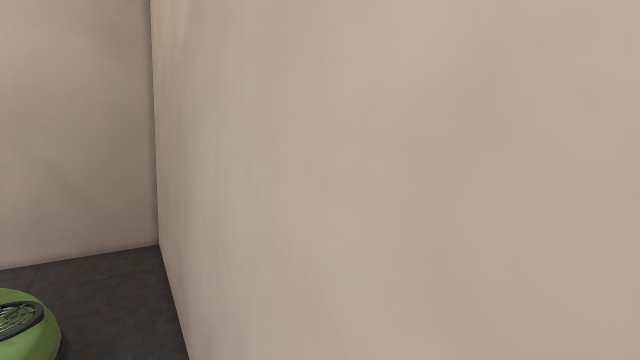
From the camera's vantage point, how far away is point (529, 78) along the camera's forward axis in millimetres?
103

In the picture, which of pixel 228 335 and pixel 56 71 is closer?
pixel 228 335

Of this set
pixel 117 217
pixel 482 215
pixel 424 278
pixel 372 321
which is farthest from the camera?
pixel 117 217

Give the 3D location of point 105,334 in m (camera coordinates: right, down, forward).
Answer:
(-0.686, 0.494, 0.870)

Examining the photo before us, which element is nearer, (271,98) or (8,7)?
(271,98)

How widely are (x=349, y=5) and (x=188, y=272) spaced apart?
0.775 metres

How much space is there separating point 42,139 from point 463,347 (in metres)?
1.572

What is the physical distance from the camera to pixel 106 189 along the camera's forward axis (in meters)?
1.272

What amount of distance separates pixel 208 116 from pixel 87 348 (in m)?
0.859

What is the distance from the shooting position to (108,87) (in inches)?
46.96

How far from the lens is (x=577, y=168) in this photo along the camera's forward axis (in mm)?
93

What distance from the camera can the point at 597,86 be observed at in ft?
0.289

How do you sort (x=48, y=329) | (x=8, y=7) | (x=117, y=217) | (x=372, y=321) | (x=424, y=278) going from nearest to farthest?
(x=424, y=278) < (x=372, y=321) < (x=48, y=329) < (x=8, y=7) < (x=117, y=217)

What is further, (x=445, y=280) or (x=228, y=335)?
(x=228, y=335)

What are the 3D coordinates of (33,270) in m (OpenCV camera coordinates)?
(-1.209, 0.382, 1.149)

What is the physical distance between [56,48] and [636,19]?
1582 millimetres

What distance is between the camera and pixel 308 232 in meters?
0.235

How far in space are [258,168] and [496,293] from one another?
0.256m

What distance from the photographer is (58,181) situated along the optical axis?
117.0 cm

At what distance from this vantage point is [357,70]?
0.177m

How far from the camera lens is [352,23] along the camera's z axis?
178mm

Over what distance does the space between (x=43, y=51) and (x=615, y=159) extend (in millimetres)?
1597

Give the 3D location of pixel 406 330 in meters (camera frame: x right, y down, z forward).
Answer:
(0.049, 0.086, 0.155)
